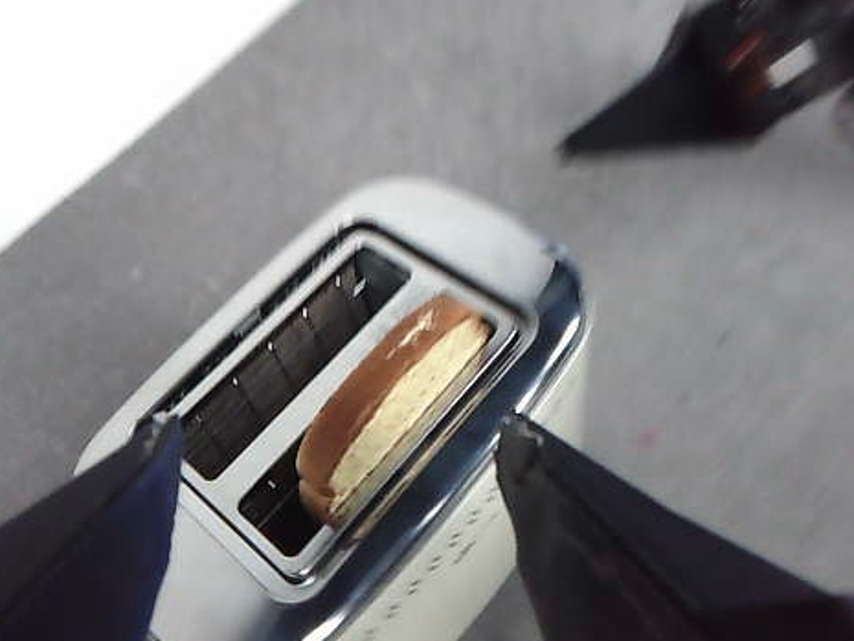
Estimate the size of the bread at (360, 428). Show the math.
True span ≈ 11.1 cm
Edges: (303, 501), (461, 303)
Span in the image = √((461 − 303)² + (501 − 303)²) = 253 px
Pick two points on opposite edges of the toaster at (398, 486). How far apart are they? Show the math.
True span ≈ 21.4 cm
Edges: (222, 309), (498, 586)
Span in the image = √((498 − 222)² + (586 − 309)²) = 391 px
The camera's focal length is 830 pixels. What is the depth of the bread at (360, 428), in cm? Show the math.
Depth = focal length × true span ÷ span in the image = 830 × 11.1 ÷ 253 = 36.4 cm
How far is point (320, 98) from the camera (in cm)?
78.6
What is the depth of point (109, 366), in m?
0.65
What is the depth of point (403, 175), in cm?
70.8
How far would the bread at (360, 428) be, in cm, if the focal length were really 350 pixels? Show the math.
Depth = focal length × true span ÷ span in the image = 350 × 11.1 ÷ 253 = 15.4 cm
